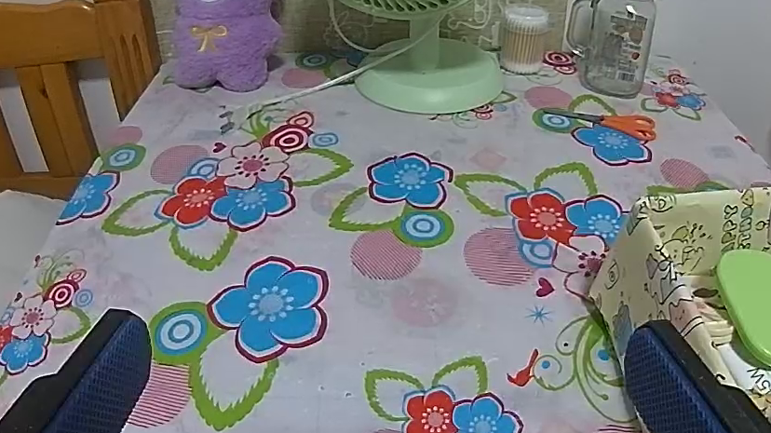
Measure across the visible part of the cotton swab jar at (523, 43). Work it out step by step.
True size ≈ 8.6 cm
Edge pixels: (521, 73), (527, 4)
Size in pixels = √((527 − 521)² + (73 − 4)²) = 69 px
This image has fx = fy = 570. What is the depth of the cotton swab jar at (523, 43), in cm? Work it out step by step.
Depth = focal length × true size ÷ size in pixels = 570 × 8.6 ÷ 69 = 71.0 cm
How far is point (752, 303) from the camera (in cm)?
27.2
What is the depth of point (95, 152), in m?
0.810
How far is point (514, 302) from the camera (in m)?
0.385
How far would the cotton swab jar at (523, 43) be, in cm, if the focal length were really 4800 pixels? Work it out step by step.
Depth = focal length × true size ÷ size in pixels = 4800 × 8.6 ÷ 69 = 598.3 cm
